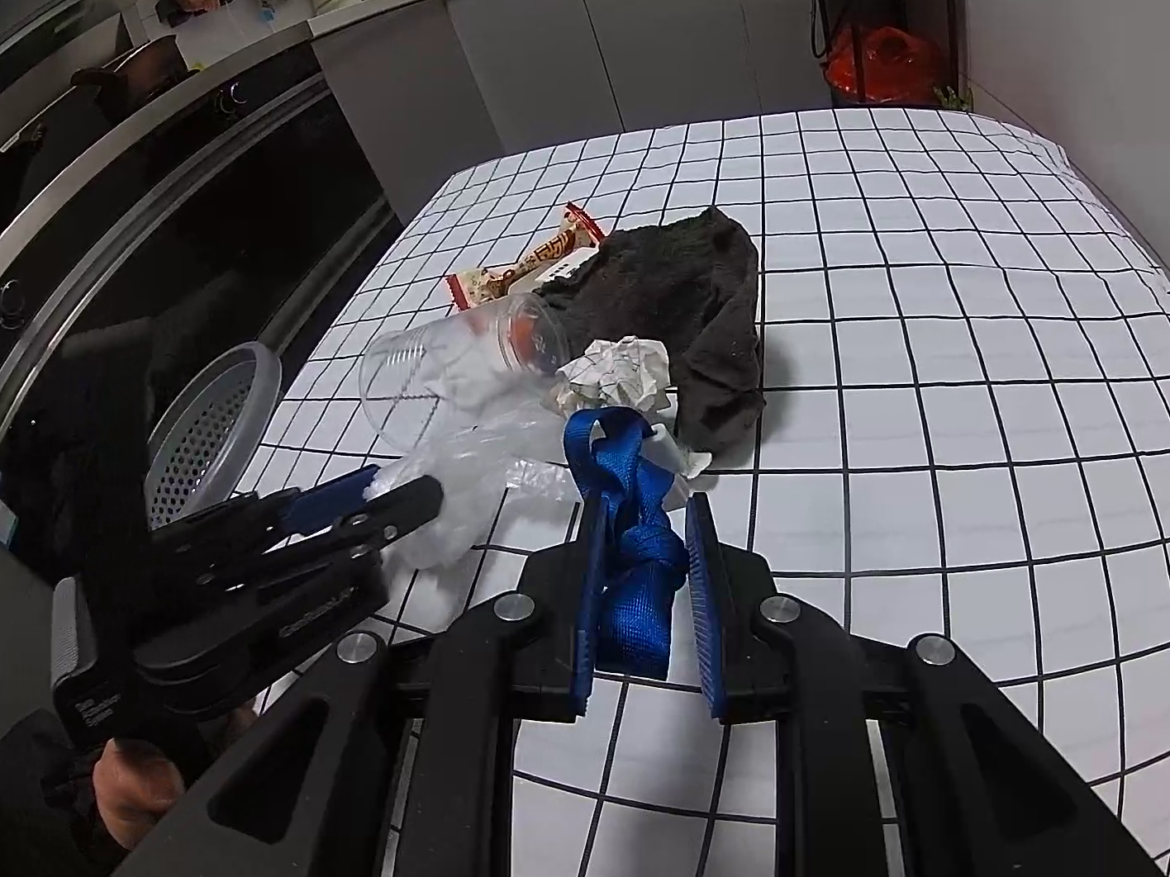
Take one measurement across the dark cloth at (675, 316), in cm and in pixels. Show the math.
True size ~ 11.0 cm
Endpoints: (612, 234), (755, 421)
Size in the image = sqrt((755 - 612)**2 + (421 - 234)**2) = 235 px
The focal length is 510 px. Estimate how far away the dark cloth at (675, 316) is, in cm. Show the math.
Depth = focal length * true size / size in the image = 510 * 11.0 / 235 = 23.9 cm
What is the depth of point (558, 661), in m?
0.07
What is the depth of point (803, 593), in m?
0.17
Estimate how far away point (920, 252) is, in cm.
28.4
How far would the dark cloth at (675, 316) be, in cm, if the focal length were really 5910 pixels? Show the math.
Depth = focal length * true size / size in the image = 5910 * 11.0 / 235 = 276.6 cm
